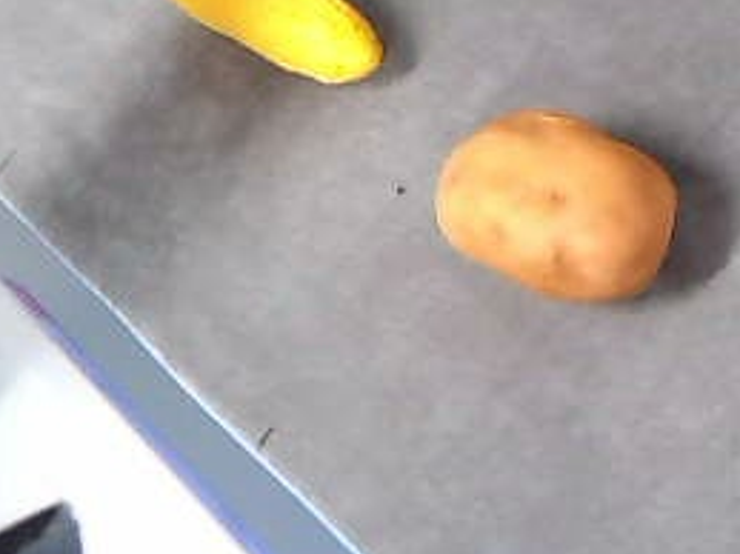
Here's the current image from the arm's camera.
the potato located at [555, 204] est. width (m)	0.06
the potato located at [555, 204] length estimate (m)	0.08
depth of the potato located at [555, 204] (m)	0.43
